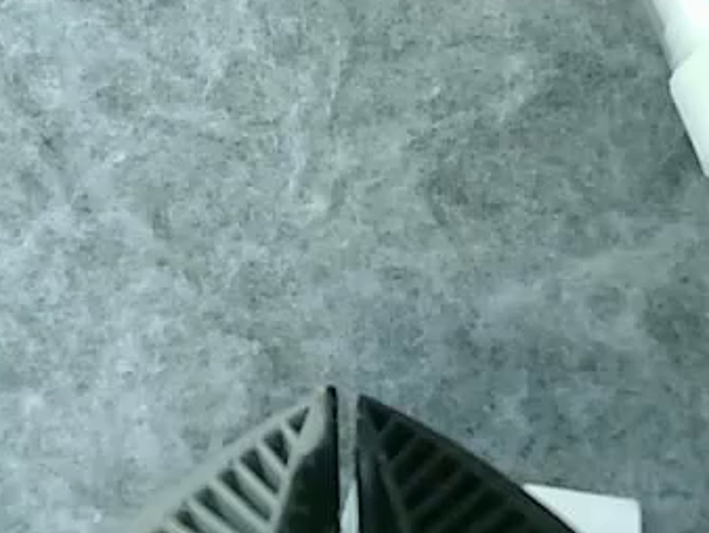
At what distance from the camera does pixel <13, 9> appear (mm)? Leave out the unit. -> 204
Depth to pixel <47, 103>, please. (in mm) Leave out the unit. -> 198
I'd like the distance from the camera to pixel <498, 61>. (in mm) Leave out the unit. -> 191
